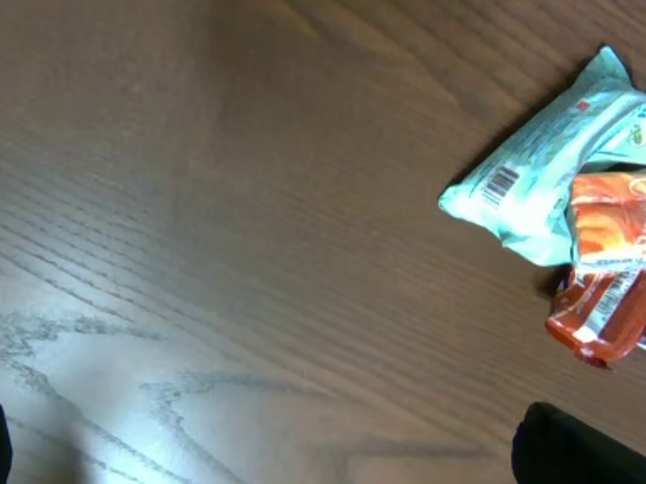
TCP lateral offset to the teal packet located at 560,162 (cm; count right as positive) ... 15
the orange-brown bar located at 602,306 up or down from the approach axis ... down
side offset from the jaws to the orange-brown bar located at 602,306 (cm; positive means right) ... 19
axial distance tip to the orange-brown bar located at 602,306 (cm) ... 19
